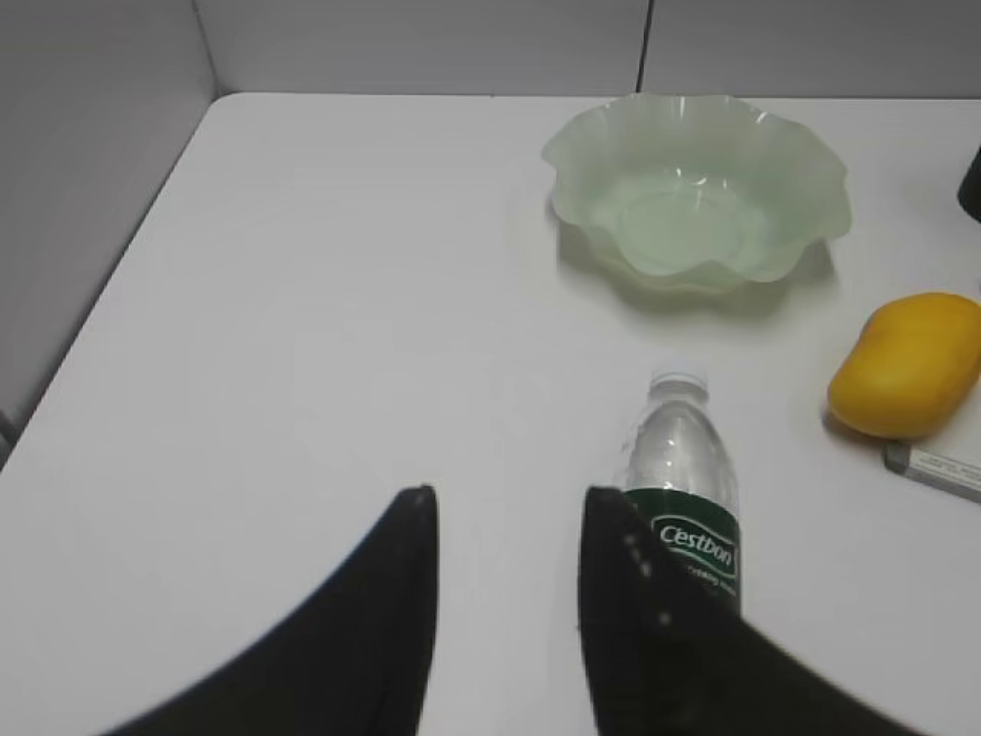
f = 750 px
> how much further forward from the jaw tips to the bottle
20.5 cm
> How far left or right of the fingertips is the mango?
right: 21.7 cm
> does the tool need to go right to center on the bottle
Answer yes or no.
yes
> How far in the gripper's pointing direction does the mango lie beyond the fingertips?
27.4 cm
